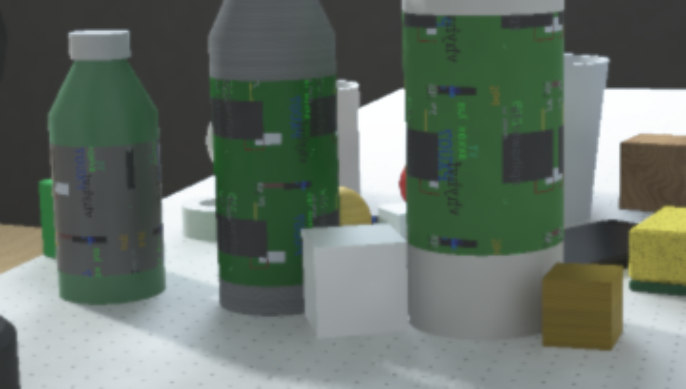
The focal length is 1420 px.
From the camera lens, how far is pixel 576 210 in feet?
2.96

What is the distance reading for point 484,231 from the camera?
2.119ft

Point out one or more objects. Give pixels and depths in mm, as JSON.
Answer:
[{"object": "bottle", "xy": [271, 122], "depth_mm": 691}, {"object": "cube", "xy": [662, 172], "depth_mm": 922}]

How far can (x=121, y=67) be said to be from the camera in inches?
29.08

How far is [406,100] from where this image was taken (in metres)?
0.66

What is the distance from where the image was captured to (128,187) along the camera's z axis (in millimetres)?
735

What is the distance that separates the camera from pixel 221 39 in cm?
69.4

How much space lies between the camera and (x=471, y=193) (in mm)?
644

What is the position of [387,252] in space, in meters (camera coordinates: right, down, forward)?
(0.021, 0.027, 0.666)

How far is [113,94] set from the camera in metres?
0.73

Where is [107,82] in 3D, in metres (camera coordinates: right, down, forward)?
(-0.118, -0.057, 0.732)
